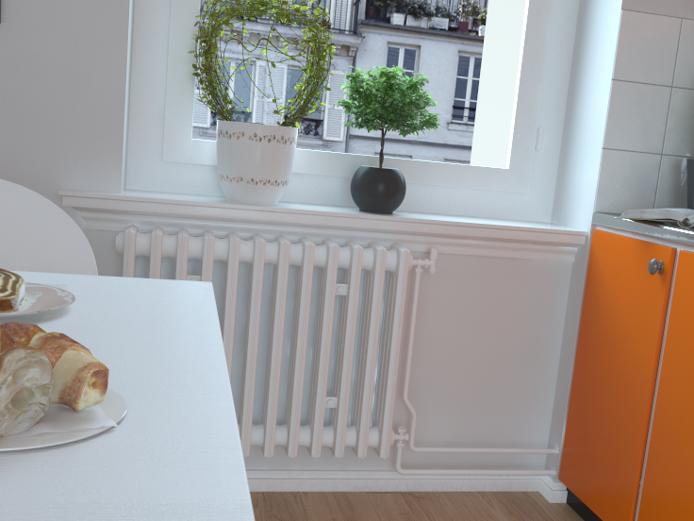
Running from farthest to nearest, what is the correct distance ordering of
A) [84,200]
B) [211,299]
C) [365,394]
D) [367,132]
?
[367,132] > [365,394] > [84,200] > [211,299]

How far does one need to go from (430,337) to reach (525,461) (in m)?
0.51

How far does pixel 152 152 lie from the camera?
2.35 m

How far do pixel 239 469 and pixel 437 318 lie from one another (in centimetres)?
189

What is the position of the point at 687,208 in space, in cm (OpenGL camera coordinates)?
(92, 14, -224)

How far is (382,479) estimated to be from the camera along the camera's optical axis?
2409 millimetres

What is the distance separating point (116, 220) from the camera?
2167 mm

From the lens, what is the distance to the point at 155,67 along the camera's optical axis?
2320mm

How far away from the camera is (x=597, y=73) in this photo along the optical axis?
93.4 inches

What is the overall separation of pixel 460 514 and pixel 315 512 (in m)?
0.41

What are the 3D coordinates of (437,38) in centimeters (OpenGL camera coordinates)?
(26, 64, -244)

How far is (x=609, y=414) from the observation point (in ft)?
7.12

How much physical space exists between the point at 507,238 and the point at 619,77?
532 mm

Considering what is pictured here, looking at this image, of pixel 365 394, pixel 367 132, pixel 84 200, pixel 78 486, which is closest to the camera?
pixel 78 486

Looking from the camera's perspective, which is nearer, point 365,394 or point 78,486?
point 78,486

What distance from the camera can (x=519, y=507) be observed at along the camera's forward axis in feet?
7.82

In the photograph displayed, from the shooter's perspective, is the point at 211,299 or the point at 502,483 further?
the point at 502,483

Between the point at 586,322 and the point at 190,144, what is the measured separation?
47.8 inches

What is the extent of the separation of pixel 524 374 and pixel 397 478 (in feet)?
1.60

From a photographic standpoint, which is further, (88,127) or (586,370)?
(586,370)

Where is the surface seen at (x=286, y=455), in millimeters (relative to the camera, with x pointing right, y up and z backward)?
(-172, -553, -2364)

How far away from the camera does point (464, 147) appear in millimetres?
2502

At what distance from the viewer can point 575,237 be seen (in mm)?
2368
